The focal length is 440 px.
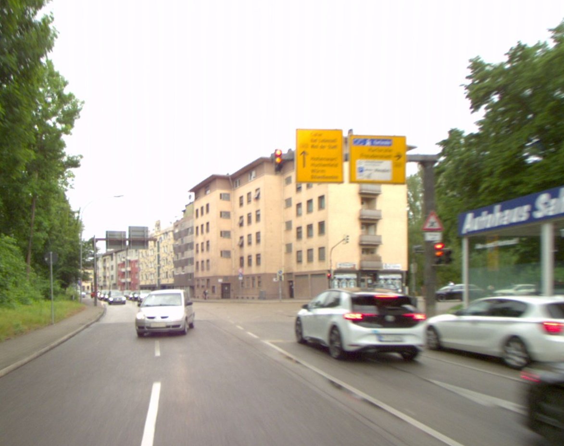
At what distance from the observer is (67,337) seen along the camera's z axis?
13441 mm

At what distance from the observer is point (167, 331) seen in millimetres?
13257

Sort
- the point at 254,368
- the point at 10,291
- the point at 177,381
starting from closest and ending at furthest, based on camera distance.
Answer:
1. the point at 177,381
2. the point at 254,368
3. the point at 10,291

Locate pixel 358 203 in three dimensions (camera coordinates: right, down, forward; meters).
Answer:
(7.96, -1.83, 52.40)

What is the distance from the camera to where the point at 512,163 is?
2554 centimetres

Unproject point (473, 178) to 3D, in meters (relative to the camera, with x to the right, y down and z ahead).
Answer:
(9.84, -2.14, 26.73)

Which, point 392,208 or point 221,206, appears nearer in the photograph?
point 392,208

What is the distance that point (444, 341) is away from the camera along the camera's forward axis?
11069 millimetres

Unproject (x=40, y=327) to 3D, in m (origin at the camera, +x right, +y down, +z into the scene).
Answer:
(-9.65, 4.06, 15.63)

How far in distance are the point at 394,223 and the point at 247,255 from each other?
18.9 meters

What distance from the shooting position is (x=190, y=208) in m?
77.5

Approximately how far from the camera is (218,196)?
64.4m

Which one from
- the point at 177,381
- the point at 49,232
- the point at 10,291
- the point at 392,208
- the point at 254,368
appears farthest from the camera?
the point at 392,208

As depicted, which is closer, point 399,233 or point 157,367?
point 157,367

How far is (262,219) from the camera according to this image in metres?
57.8

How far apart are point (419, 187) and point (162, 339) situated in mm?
56926

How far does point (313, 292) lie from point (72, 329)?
38.1 m

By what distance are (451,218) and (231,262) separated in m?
41.5

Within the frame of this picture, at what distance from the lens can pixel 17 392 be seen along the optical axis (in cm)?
640

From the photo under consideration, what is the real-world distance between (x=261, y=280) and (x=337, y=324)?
1931 inches

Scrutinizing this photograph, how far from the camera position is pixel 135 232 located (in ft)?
136

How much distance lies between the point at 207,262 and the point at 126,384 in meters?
60.6

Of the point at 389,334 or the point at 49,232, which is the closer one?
the point at 389,334
